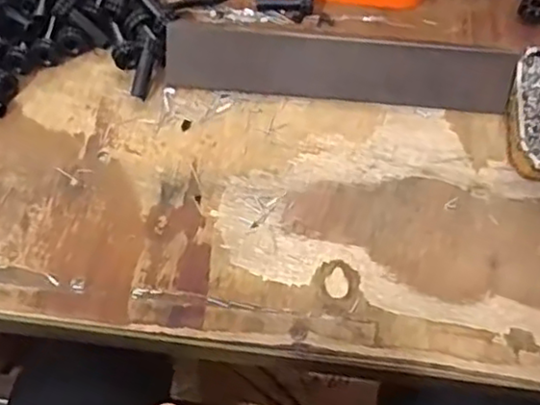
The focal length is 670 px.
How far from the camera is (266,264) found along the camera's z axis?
1.272 ft

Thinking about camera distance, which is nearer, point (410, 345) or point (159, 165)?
point (410, 345)

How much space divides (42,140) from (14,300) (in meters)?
0.10

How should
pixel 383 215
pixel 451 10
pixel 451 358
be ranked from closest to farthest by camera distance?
pixel 451 358 → pixel 383 215 → pixel 451 10

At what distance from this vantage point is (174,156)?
41.6cm

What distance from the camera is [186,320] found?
1.226 feet

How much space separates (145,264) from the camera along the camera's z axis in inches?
15.24

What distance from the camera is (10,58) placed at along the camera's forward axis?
427mm

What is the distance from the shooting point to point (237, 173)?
413 millimetres

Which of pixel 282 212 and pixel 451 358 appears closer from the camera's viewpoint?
pixel 451 358

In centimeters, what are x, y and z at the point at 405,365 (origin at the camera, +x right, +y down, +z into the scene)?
(7.5, 9.0, 36.5)

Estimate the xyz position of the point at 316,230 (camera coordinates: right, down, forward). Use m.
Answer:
(0.028, 0.017, 0.398)

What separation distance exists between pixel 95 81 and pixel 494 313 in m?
0.28

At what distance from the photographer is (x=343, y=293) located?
14.95 inches

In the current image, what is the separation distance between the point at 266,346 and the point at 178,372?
705 millimetres

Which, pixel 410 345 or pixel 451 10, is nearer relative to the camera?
pixel 410 345

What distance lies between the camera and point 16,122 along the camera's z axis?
42.5 cm

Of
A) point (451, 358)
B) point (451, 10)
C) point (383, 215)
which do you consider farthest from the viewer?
point (451, 10)

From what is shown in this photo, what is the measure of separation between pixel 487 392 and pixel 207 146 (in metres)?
0.23

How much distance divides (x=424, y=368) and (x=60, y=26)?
31.0cm

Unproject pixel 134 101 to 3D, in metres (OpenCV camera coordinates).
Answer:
(-0.087, -0.064, 0.432)

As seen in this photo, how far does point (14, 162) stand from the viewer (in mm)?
413

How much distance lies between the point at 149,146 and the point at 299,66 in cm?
11.4
